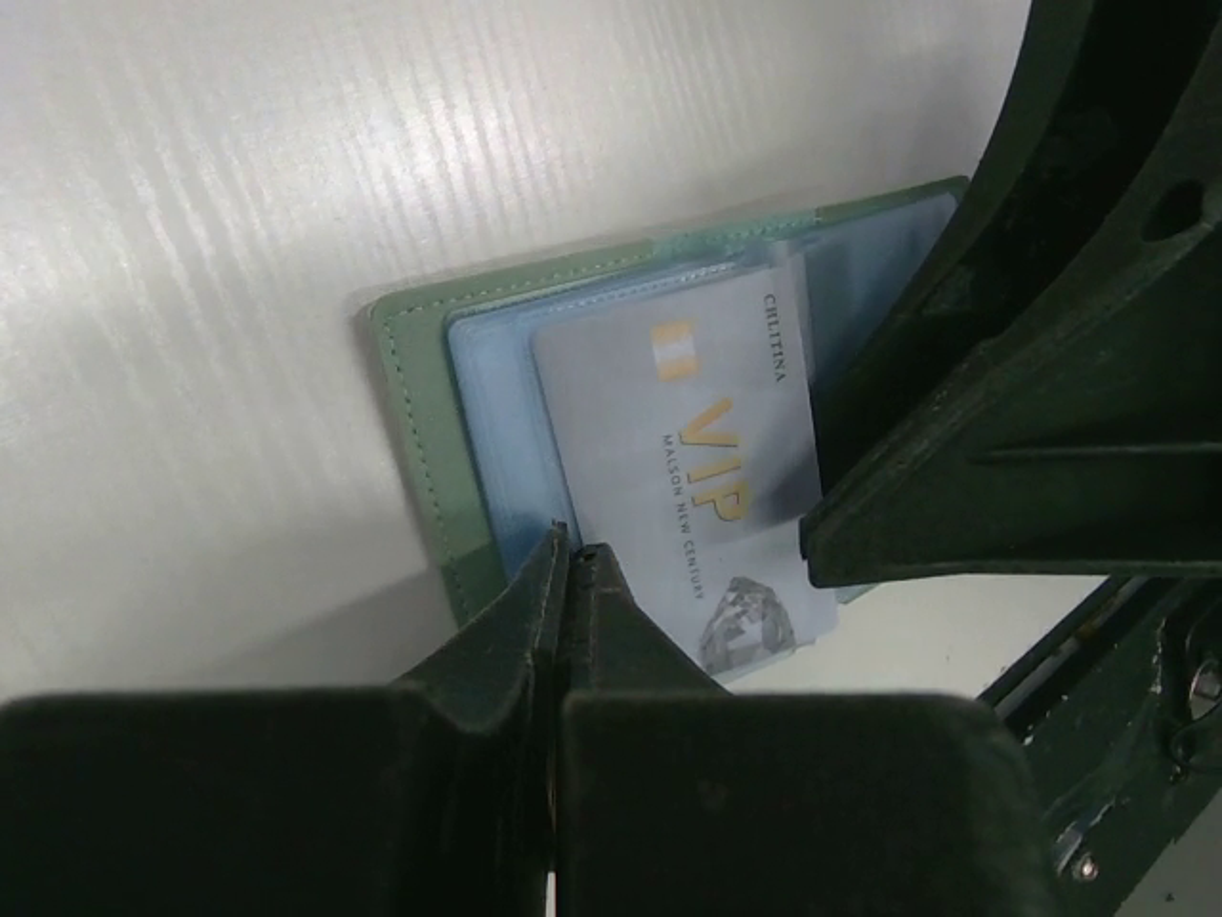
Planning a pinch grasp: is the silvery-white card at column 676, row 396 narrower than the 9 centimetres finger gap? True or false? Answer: true
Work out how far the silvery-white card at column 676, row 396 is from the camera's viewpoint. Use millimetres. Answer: The silvery-white card at column 676, row 396 sits about 150 millimetres away.
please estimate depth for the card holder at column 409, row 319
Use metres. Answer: I'd say 0.136 metres.
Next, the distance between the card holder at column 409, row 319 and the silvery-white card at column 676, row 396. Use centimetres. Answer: Straight line: 5.3 centimetres.
